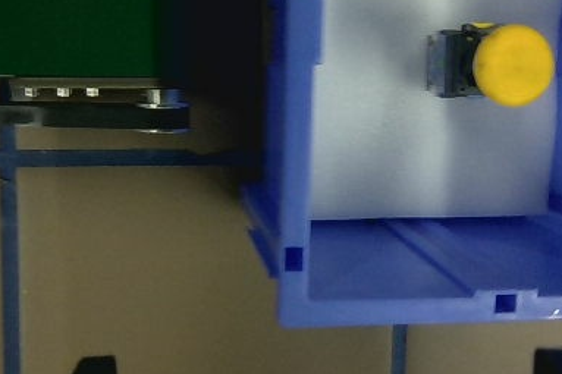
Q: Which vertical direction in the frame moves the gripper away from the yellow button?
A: down
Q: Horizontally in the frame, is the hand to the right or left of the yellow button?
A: left
